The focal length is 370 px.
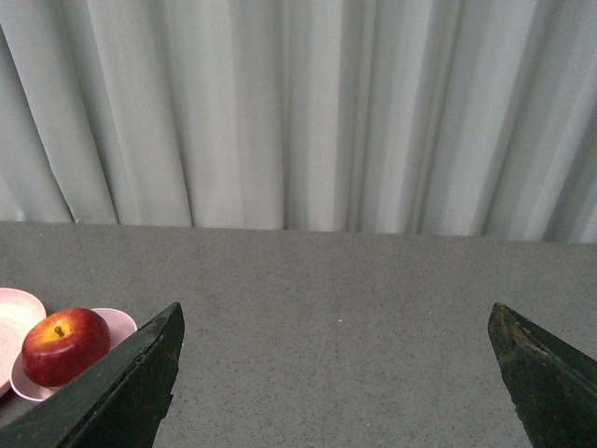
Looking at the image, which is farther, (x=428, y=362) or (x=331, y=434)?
(x=428, y=362)

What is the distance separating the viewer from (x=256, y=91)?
1.846 feet

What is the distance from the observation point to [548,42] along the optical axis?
1.811 ft

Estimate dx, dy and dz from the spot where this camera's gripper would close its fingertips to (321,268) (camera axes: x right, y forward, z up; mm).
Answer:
(28, 493, -41)

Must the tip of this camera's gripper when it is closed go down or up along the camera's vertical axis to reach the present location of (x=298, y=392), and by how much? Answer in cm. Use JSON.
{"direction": "down", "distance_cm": 15.6}

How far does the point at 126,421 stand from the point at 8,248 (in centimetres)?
73.2

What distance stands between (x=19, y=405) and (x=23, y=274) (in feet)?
0.834

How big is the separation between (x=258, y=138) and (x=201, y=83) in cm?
12.0

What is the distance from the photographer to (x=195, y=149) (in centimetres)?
62.8

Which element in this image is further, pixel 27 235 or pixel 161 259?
pixel 27 235

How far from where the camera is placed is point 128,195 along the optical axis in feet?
2.230

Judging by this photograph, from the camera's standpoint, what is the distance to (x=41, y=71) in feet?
1.789

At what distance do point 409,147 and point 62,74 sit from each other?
1.820 ft

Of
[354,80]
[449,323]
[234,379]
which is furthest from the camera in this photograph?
[354,80]

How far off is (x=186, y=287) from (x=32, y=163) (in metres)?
0.367

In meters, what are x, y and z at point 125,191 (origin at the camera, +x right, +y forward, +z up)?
(-0.317, 0.676, 0.067)

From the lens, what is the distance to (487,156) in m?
0.617

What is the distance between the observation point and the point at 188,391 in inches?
15.89

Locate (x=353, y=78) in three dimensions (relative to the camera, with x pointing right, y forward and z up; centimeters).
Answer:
(8.4, 57.5, 23.2)

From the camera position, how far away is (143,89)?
1.833 ft

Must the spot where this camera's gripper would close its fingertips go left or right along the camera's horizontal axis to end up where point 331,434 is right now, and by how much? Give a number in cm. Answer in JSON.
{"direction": "right", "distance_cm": 2.4}

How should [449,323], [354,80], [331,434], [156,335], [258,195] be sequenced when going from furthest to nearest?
[258,195], [354,80], [449,323], [331,434], [156,335]

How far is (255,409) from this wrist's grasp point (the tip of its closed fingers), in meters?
0.335

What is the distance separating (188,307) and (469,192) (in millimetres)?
509

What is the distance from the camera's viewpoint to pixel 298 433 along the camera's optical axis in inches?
14.35

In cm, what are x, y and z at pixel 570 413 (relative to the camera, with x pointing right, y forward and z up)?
(5.4, 7.3, -3.7)

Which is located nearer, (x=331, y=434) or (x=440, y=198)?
(x=331, y=434)
